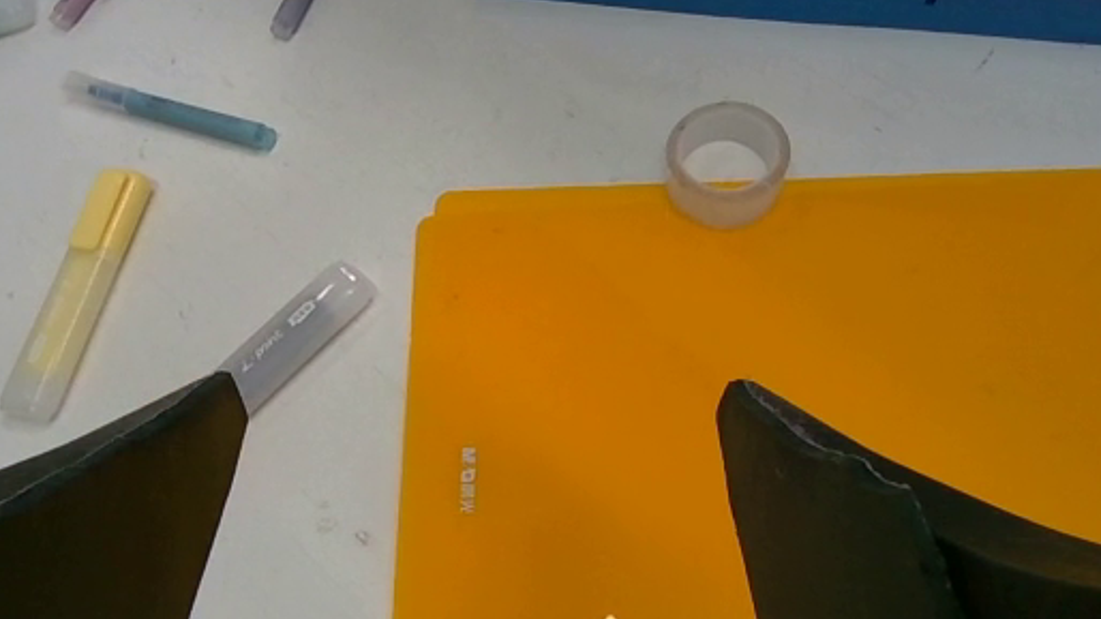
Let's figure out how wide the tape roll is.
4.7 centimeters
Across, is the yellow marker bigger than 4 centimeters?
no
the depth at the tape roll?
35.5 centimeters
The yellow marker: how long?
11.7 centimeters
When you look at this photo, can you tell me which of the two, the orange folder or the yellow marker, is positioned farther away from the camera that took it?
the yellow marker
